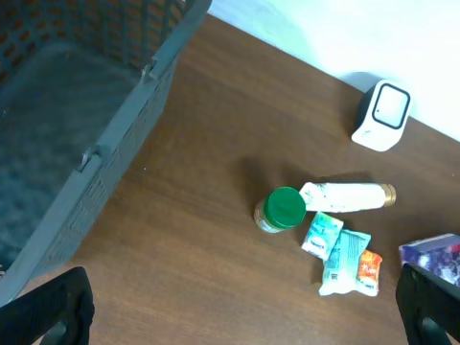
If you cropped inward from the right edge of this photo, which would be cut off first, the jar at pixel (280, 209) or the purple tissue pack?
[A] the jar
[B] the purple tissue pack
[B] the purple tissue pack

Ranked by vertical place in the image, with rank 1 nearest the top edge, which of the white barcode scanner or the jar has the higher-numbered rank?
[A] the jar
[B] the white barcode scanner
[A] the jar

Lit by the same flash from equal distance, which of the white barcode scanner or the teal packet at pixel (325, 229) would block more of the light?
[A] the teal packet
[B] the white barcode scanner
[B] the white barcode scanner

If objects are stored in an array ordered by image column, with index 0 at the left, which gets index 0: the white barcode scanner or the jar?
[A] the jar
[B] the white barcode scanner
[A] the jar

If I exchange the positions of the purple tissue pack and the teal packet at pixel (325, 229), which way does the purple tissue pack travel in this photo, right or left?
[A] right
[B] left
[B] left

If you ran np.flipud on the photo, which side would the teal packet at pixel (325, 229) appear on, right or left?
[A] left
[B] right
[B] right

